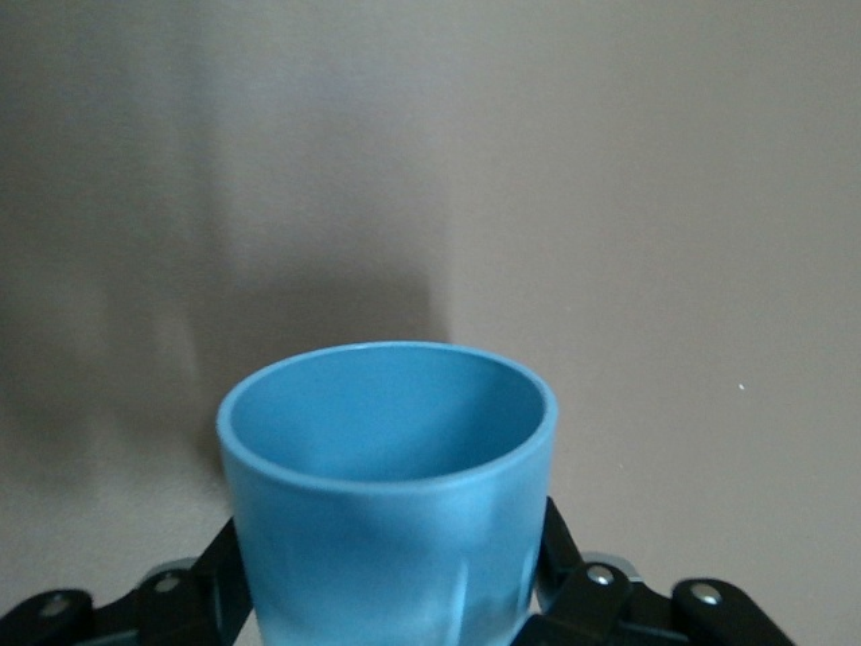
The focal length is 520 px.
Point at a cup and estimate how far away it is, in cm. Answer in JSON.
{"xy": [386, 464], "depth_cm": 16.6}
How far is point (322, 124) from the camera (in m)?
0.165
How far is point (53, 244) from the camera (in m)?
0.144
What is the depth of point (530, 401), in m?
0.139
